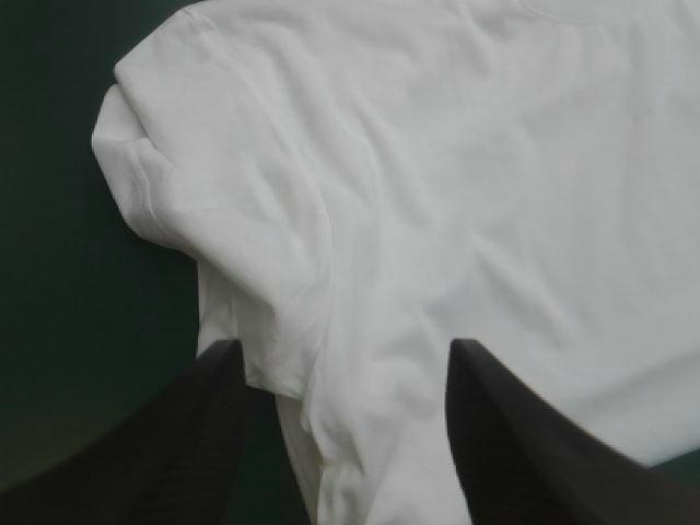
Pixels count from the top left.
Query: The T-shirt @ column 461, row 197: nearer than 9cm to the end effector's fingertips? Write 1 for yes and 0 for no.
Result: 0
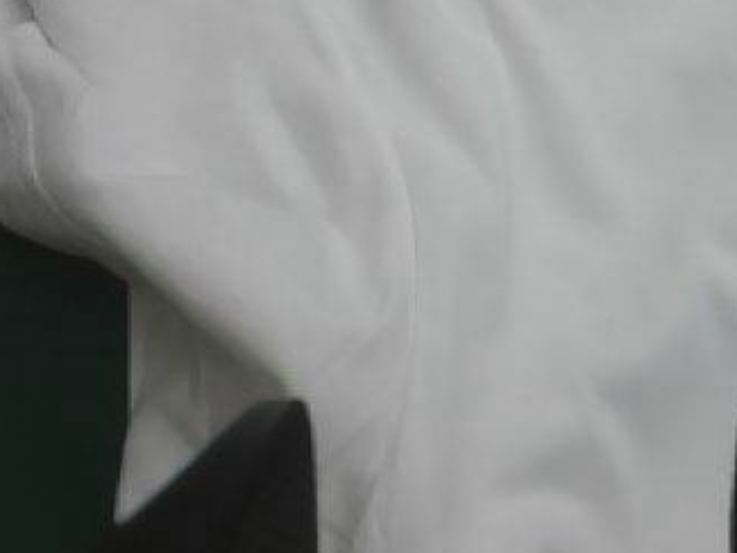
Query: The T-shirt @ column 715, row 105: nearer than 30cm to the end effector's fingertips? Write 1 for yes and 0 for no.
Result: 1
